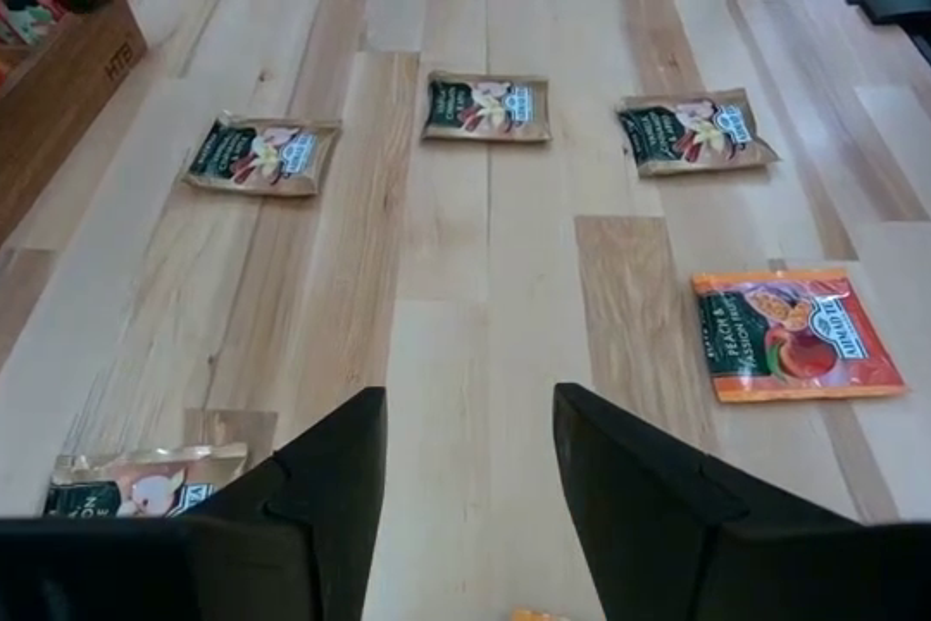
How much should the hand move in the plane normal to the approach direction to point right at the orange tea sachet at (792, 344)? The gripper should go 5.8 inches right and 1.5 inches down.
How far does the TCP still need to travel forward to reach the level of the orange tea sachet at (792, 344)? Roughly 4.8 inches.
